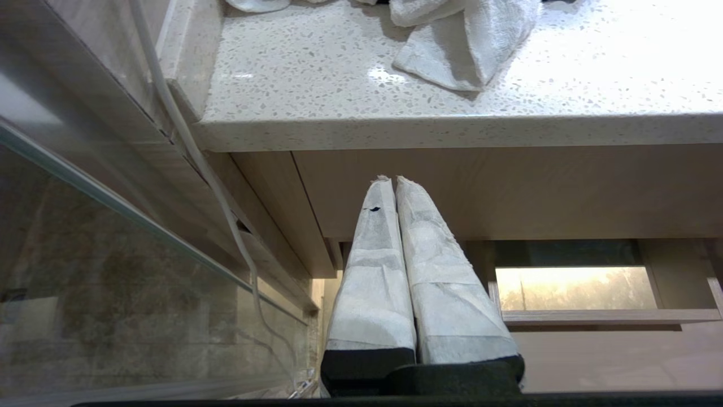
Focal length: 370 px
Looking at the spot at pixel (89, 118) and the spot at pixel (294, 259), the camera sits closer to the spot at pixel (89, 118).
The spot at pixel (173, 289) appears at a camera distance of 0.31 m.
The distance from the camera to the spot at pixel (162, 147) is 0.25 m.
